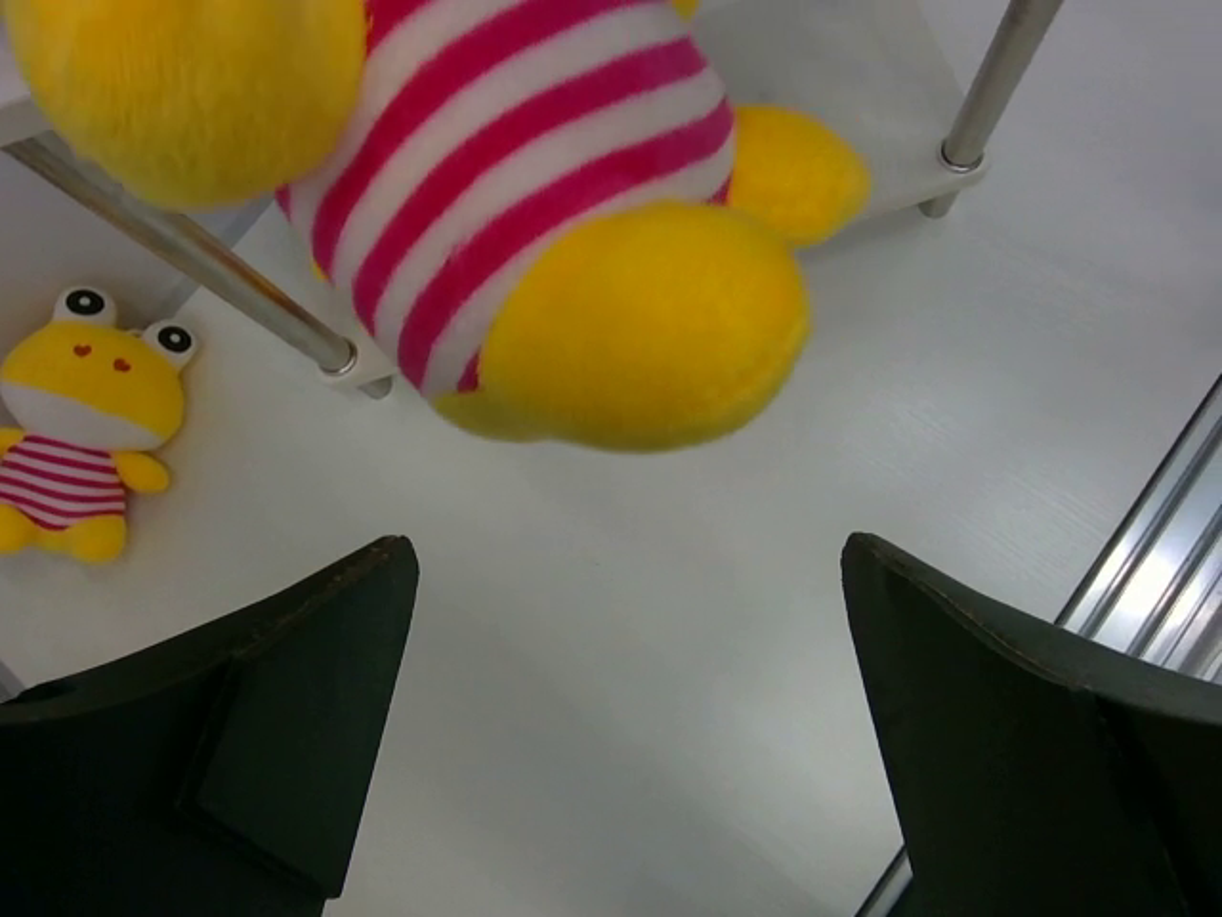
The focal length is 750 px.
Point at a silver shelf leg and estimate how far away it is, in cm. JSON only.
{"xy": [172, 237], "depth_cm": 36.5}
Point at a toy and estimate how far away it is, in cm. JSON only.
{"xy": [90, 390], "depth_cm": 54.4}
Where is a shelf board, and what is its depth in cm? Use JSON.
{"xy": [863, 65], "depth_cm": 53.8}
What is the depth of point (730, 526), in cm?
53.8
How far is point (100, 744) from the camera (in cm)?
6.3
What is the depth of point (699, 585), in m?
0.531
